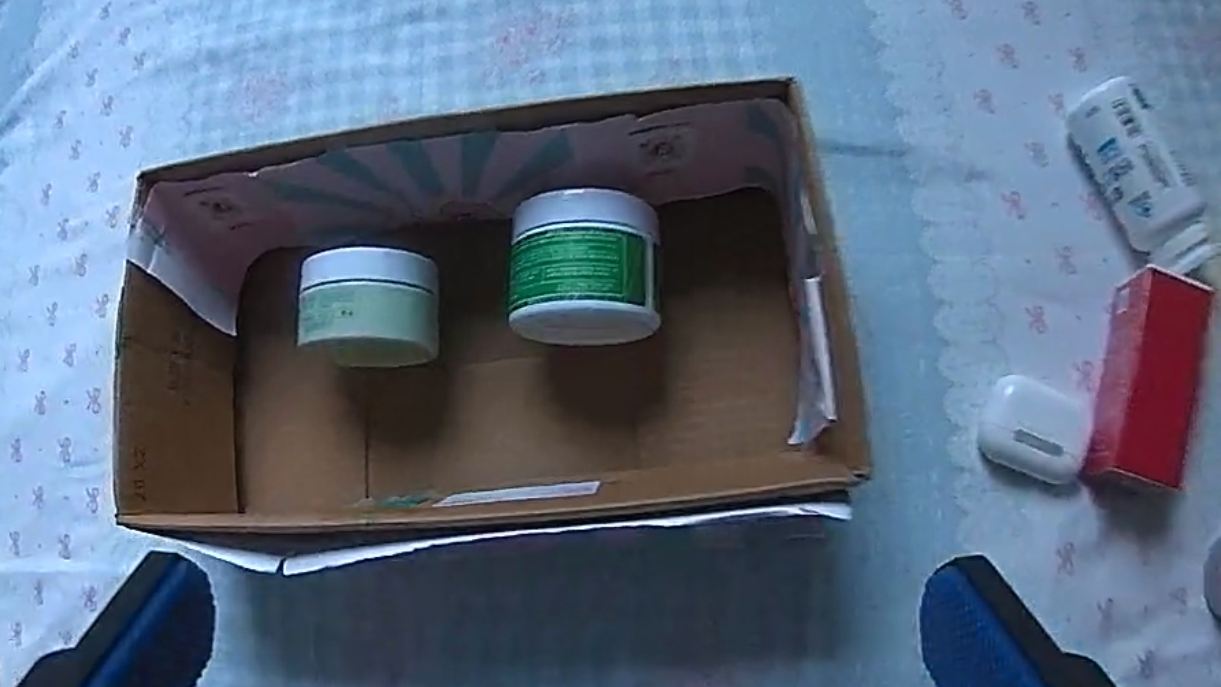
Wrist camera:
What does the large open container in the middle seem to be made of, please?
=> It seems to be made of brown cardboard.
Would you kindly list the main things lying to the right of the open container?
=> White bottle, red box, white rounded case
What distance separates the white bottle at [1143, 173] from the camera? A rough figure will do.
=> Estimated at 34 cm.
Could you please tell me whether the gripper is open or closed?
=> The gripper is open, with its two jaws spread well apart.
